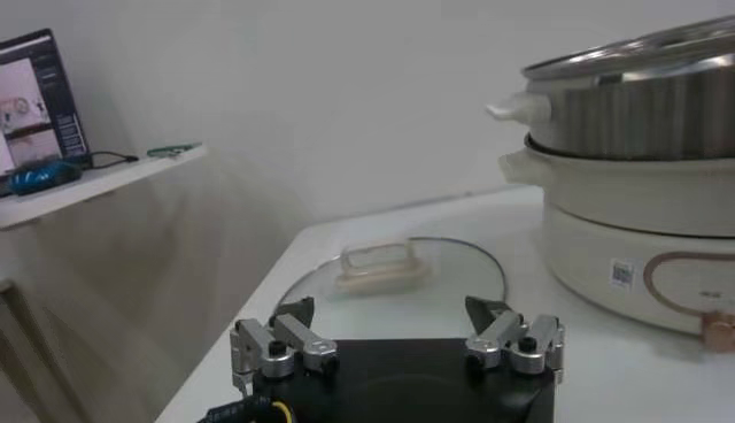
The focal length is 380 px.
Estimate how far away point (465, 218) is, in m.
0.624
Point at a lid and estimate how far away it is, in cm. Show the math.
Position in the image: (388, 291)
Opposite edges: (289, 291), (504, 285)
Size in pixels = sqrt((504 - 289)**2 + (291 - 285)**2) = 215 px
Real size ~ 28.2 cm
Distance from the camera = focal length * real size / size in pixels = 380 * 28.2 / 215 = 49.8 cm
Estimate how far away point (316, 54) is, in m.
0.679
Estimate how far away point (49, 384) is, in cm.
106.4
